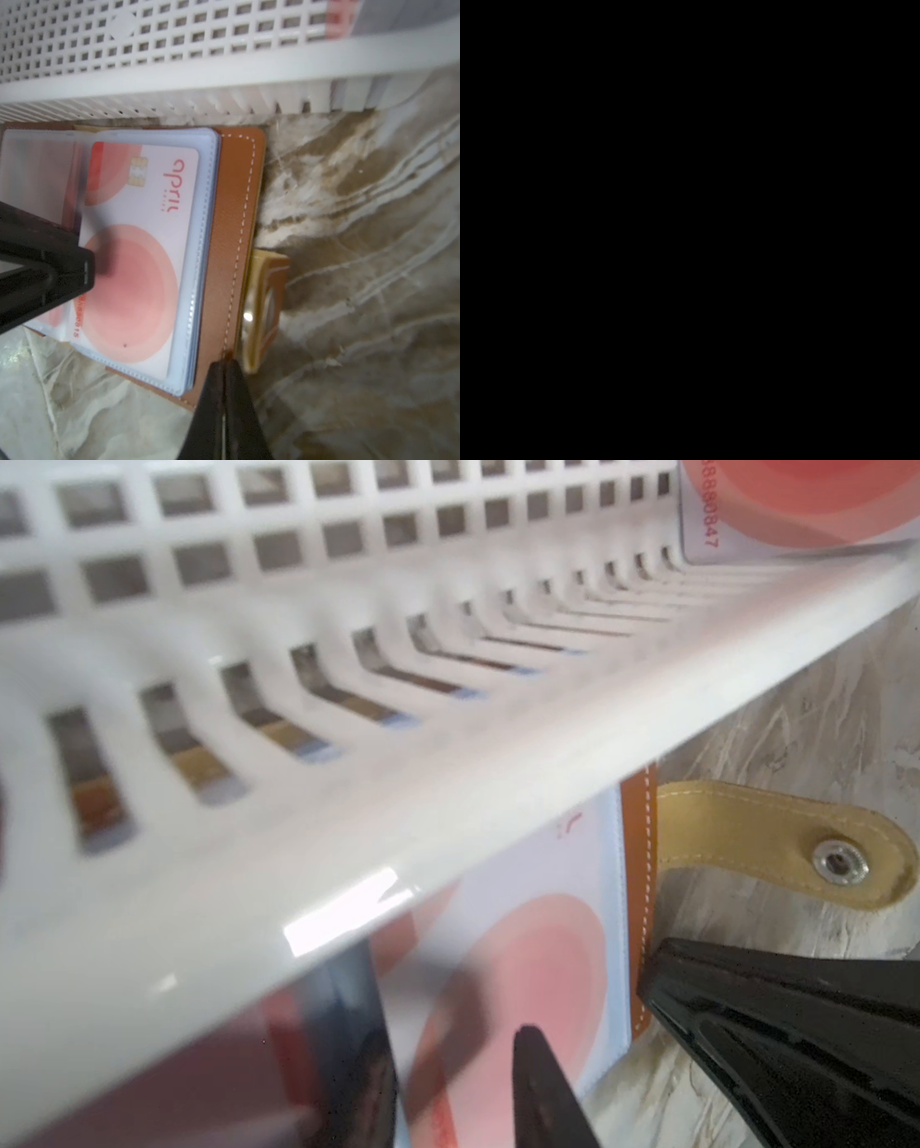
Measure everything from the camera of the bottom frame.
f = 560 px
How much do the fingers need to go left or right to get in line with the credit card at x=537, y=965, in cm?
1.7 to the right

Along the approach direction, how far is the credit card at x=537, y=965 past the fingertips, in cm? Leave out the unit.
1.7

